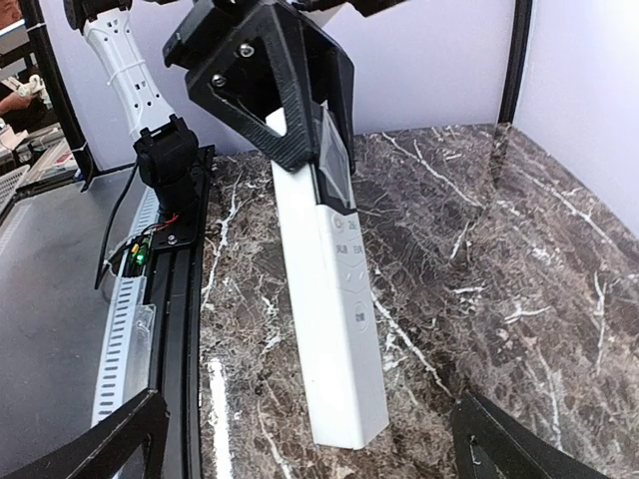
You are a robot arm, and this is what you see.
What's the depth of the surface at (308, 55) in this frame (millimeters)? 171
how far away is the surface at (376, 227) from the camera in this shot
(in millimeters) 471
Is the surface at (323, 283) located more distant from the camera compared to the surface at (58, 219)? no
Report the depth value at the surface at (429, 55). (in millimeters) 633
